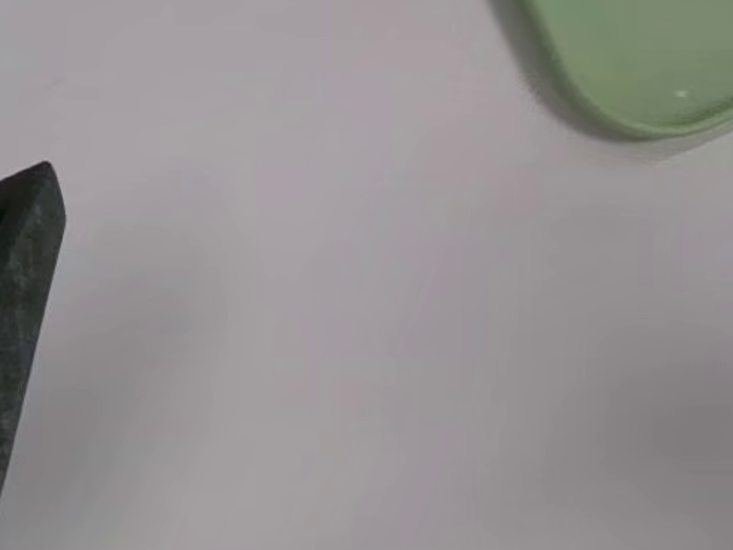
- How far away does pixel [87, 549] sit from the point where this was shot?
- Approximately 276 mm.
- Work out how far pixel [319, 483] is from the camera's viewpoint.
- Approximately 282 mm.
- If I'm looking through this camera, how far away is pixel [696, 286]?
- Approximately 296 mm.
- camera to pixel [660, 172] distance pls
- Approximately 299 mm.
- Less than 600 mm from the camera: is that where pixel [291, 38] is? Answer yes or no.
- Yes.
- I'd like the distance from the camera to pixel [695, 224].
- Approximately 298 mm.
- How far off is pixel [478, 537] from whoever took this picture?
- Approximately 283 mm.
